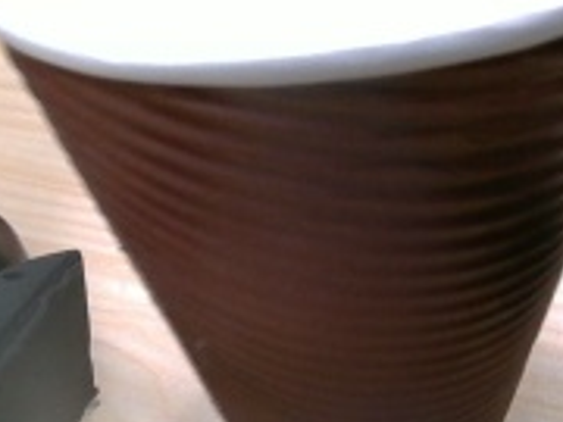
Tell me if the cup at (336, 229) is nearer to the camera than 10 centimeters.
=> yep
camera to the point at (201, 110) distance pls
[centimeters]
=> about 6.3 centimeters
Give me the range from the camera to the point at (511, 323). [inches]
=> about 3.7 inches
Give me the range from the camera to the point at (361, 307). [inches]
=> about 3.2 inches
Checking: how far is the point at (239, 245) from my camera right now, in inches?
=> about 3.0 inches
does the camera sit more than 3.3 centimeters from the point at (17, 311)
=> yep
